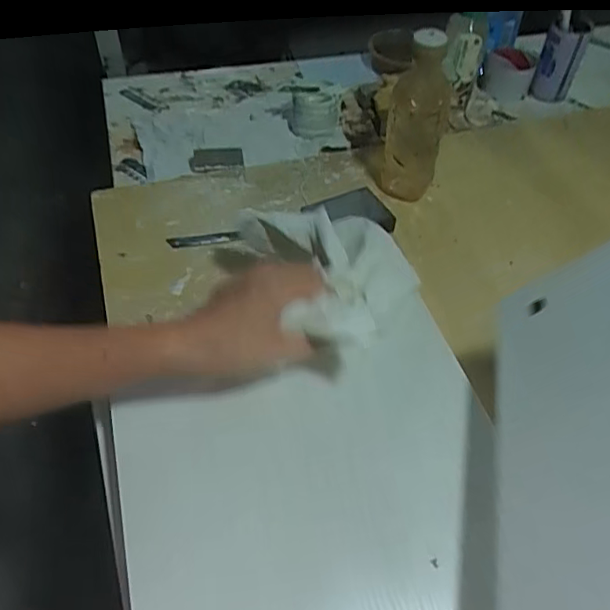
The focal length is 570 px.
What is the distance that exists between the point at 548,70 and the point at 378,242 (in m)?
0.567

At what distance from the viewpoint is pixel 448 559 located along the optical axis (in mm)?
392

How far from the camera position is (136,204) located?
750mm

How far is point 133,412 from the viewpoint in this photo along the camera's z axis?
0.458m

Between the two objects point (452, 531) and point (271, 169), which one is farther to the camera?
point (271, 169)

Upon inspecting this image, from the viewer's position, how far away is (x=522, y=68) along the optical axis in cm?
94.3

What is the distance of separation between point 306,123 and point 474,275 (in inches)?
12.33

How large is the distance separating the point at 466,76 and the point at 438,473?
2.127 ft

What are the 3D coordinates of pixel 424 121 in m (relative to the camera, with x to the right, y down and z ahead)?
(0.133, -0.205, 0.635)

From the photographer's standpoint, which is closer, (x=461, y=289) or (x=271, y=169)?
(x=461, y=289)

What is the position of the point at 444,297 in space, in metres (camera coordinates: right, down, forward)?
(0.171, -0.009, 0.695)

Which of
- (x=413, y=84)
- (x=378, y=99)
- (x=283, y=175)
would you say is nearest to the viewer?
(x=413, y=84)

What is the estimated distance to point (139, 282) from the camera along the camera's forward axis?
27.61 inches

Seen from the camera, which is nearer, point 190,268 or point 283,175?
point 190,268

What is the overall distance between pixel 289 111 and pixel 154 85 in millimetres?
218

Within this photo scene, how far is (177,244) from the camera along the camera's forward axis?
2.262 ft

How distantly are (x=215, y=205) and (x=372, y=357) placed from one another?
0.350 meters

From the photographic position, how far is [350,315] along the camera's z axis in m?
0.469

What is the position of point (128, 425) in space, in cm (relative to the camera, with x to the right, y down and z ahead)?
(-14.1, 9.6, 45.6)

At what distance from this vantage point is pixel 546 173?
784mm

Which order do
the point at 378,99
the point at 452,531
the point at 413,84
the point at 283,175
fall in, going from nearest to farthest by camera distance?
the point at 452,531 < the point at 413,84 < the point at 283,175 < the point at 378,99

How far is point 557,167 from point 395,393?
0.504m

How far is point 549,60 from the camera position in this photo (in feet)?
2.925
